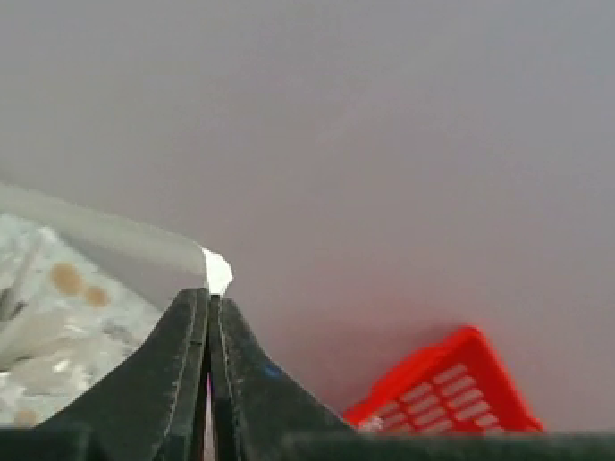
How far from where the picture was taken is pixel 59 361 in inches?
17.89

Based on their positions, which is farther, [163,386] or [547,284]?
[547,284]

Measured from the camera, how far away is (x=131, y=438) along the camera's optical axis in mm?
72

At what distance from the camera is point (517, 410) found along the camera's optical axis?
785 mm

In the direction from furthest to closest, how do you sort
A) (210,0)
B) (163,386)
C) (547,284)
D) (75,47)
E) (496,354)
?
(496,354)
(547,284)
(75,47)
(210,0)
(163,386)

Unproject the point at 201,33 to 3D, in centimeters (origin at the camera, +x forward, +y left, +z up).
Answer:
(60.8, 9.4, 17.4)

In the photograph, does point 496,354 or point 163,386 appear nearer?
point 163,386

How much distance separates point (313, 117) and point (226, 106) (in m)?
0.08

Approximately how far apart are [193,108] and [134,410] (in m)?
0.60

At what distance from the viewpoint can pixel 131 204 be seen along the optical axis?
74.9 centimetres

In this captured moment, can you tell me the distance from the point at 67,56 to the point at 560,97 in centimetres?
44.0

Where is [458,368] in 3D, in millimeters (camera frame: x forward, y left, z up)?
(808, -165, -154)

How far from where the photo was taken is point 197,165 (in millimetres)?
704

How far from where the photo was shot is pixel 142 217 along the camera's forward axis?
2.487 feet

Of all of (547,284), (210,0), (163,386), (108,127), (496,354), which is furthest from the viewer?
(496,354)

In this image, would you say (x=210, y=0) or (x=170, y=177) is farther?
(x=170, y=177)

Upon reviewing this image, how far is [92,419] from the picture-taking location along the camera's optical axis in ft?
0.26

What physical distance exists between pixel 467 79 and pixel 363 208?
165 mm

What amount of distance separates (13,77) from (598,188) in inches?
22.05

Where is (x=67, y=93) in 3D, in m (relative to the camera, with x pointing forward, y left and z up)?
(0.670, 0.238, 0.136)

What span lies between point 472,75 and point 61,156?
0.42 m

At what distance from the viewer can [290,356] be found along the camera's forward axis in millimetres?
865

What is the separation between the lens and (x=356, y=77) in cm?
61.9
